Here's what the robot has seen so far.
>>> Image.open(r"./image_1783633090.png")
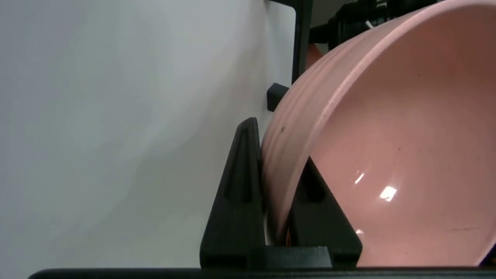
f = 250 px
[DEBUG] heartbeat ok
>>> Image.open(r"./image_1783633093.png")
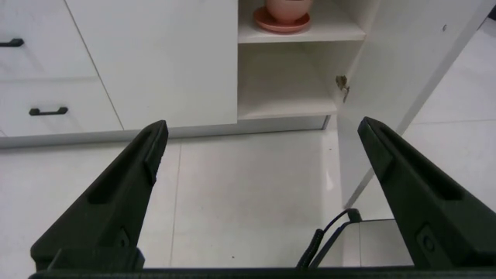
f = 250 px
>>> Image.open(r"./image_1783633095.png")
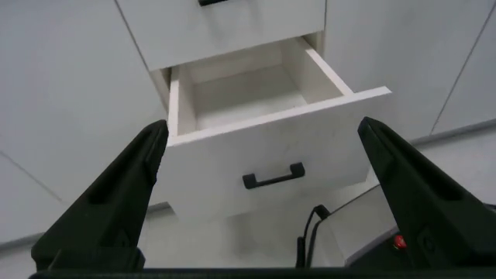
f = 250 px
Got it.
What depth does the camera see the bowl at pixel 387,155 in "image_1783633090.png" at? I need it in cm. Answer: 16.7 cm.
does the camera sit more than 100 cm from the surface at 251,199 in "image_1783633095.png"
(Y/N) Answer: N.
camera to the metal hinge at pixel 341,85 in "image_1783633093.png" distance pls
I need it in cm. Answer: 84.9 cm.
